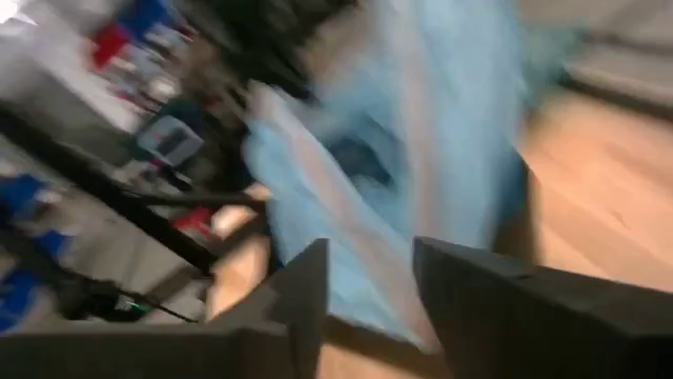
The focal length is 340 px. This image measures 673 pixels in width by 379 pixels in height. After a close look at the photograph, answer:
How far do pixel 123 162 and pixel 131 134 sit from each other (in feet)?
1.399

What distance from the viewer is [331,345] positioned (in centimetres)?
45.6

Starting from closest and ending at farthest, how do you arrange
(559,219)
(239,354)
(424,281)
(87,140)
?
1. (239,354)
2. (424,281)
3. (559,219)
4. (87,140)

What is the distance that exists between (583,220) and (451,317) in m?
0.398

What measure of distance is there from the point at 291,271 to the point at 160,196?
65.5cm

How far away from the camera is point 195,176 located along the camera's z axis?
2673 millimetres

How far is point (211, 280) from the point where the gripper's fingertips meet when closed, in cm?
69.1

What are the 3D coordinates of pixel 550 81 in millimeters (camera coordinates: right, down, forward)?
(313, -162, 497)

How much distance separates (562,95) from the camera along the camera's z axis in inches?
20.49

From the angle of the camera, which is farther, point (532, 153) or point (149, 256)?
point (149, 256)

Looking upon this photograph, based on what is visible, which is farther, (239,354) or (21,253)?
(21,253)

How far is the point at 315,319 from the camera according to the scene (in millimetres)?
85

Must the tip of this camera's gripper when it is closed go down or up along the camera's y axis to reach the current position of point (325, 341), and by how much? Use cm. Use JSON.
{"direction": "down", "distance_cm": 18.7}

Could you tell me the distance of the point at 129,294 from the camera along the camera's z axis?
800 millimetres

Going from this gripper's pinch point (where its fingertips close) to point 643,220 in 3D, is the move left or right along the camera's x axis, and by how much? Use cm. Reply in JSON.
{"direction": "right", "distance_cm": 30.5}

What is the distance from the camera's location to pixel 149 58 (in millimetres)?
2278

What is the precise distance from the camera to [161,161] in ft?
7.997

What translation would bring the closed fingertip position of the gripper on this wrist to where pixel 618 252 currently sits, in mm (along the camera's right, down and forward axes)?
(274, 43, 232)

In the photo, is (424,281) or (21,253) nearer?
(424,281)

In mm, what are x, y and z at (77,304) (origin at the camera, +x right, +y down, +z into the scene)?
(-545, 236, 703)

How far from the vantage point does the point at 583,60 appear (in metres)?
0.537

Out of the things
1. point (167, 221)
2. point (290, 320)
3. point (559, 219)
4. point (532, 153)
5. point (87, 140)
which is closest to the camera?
point (290, 320)

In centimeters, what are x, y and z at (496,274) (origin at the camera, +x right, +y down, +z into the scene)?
(3.2, 1.6, 6.8)

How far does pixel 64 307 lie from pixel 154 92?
201.2 centimetres

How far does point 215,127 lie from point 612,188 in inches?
99.64

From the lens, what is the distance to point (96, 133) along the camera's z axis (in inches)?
106.90

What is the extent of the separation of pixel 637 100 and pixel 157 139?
8.261 ft
